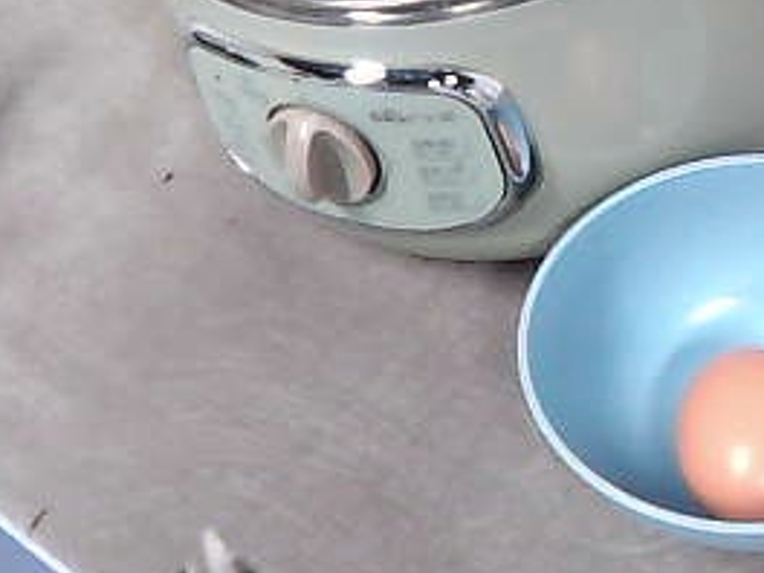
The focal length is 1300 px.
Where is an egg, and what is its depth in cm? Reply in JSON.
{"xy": [762, 429], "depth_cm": 36.1}
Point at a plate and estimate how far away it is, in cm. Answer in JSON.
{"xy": [632, 279], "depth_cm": 40.4}
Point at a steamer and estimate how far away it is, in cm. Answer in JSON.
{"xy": [632, 65], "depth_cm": 36.3}
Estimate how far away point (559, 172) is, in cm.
39.3
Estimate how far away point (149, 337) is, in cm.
50.6
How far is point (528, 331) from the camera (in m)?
0.388
